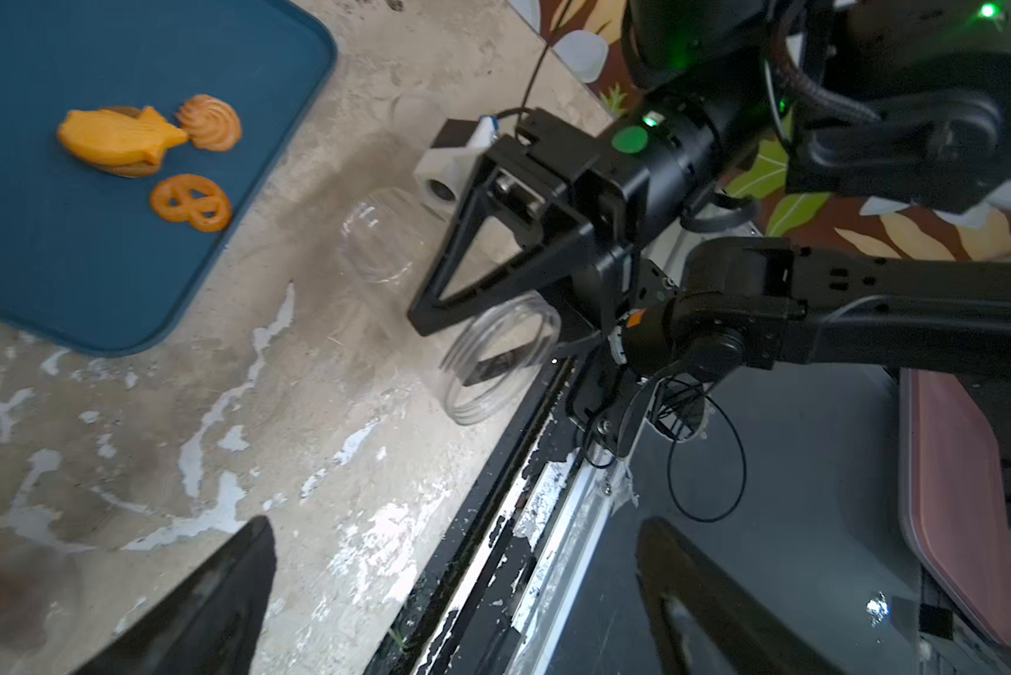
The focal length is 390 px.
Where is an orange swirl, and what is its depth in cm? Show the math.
Location: (208, 118)
Edges: (190, 137), (232, 108)
Size in the image = √((232 − 190)² + (137 − 108)²) = 51 px
Actual size ≈ 3.6 cm
Depth = focal length × actual size / size in the image = 390 × 3.6 / 51 = 27.5 cm
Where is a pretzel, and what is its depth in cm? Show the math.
Location: (176, 206)
Edges: (186, 221), (199, 176)
Size in the image = √((199 − 186)² + (221 − 176)²) = 47 px
Actual size ≈ 3.3 cm
Depth = focal length × actual size / size in the image = 390 × 3.3 / 47 = 27.4 cm
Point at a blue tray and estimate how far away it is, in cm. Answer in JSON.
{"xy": [31, 238], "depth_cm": 23.9}
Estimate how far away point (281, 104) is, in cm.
32.4
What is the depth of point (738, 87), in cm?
17.4
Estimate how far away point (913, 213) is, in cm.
43.8
